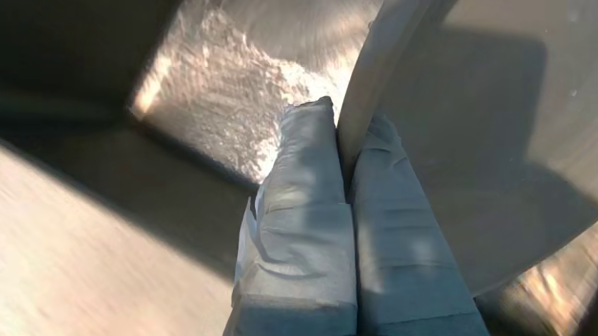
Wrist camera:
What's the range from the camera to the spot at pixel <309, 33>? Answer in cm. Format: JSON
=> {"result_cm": 45.0}
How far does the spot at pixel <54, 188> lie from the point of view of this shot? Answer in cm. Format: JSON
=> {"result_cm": 24.6}
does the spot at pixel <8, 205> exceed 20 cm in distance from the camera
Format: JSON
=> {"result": true}
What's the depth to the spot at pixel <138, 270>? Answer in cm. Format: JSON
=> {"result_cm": 24.0}
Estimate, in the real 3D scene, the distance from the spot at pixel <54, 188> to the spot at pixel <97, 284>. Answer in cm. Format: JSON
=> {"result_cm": 5.6}
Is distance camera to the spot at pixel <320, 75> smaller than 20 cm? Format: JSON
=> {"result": false}
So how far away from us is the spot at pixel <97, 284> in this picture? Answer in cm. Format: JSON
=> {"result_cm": 24.2}
